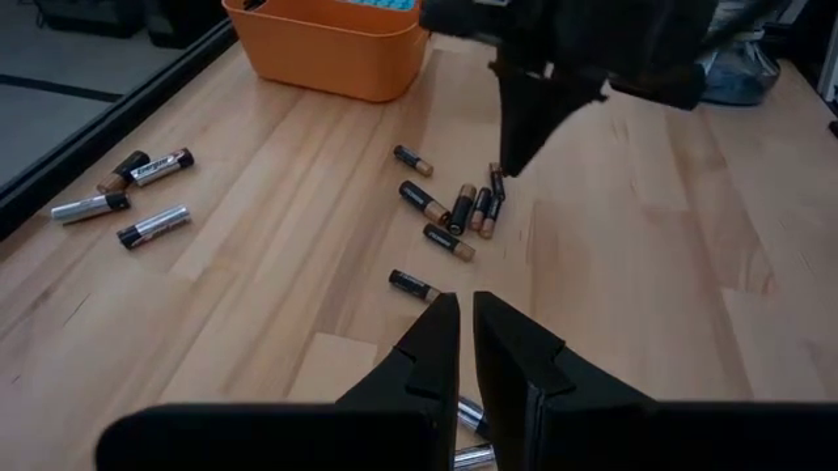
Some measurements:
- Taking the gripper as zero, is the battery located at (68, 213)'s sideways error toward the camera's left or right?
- Left
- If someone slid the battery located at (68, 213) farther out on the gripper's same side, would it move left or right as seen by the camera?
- Left
